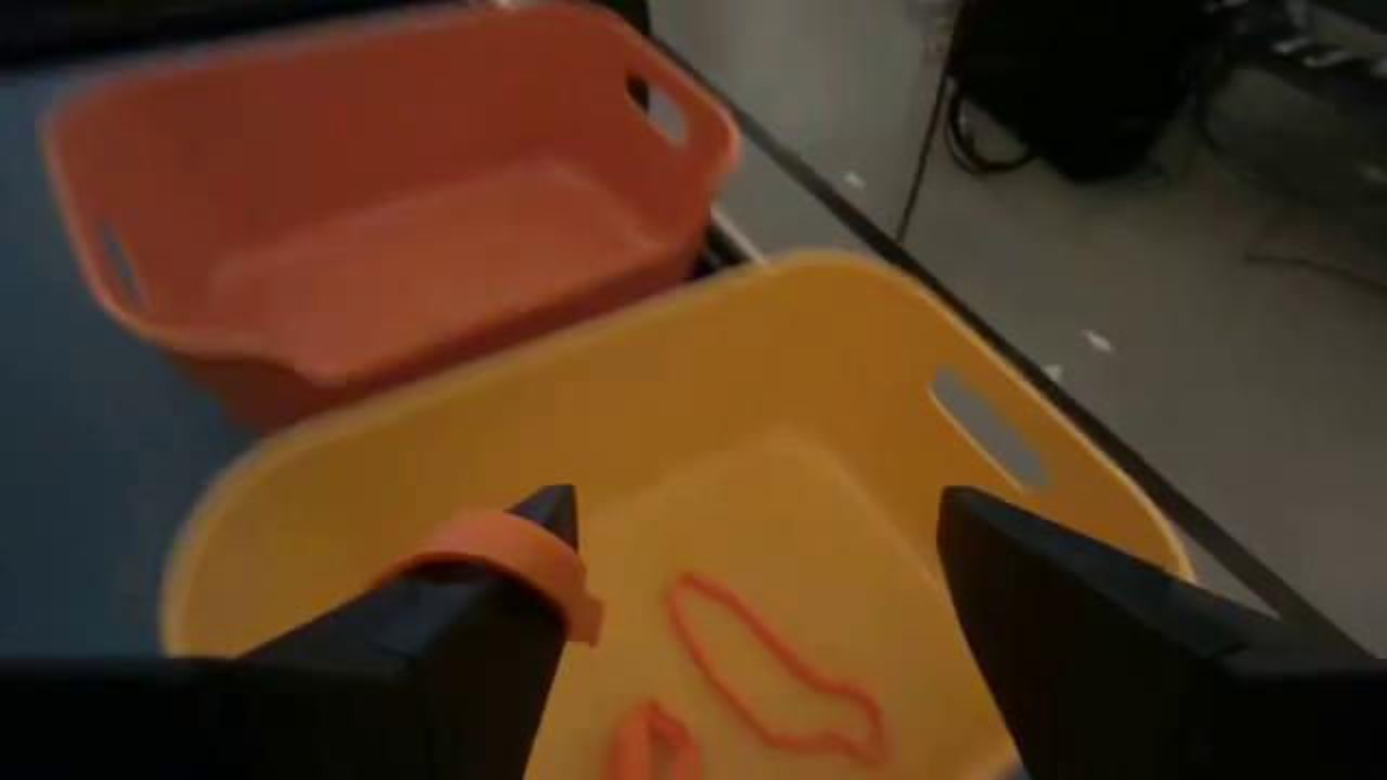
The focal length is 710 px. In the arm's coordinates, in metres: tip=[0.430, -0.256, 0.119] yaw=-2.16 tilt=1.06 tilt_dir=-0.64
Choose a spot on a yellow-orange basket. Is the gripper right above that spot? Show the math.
Yellow-orange basket: at (1019, 453)
Going straight down, the gripper lands at: (699, 726)
Gap right in the image ≈ 0.091 m
Gap up in the image ≈ 0.065 m
Image right, in the arm's axes = (cos(yaw), sin(yaw)) = (cos(-2.16), sin(-2.16)) = (-0.556, -0.831)
Image up, in the arm's axes = (-sin(yaw), cos(yaw)) = (0.831, -0.556)
Move = gap right × image right + gap up × image up = 0.091 × (-0.556, -0.831) + 0.065 × (0.831, -0.556) = (0.003, -0.112) m
Goal = tip + move = (0.430, -0.256) + (0.003, -0.112) = (0.433, -0.368) m
Distance to move = √(0.003² + (-0.112)²) = 0.112 m
Lined up (within 0.02 m)? 0.112 ≥ 0.02, so no
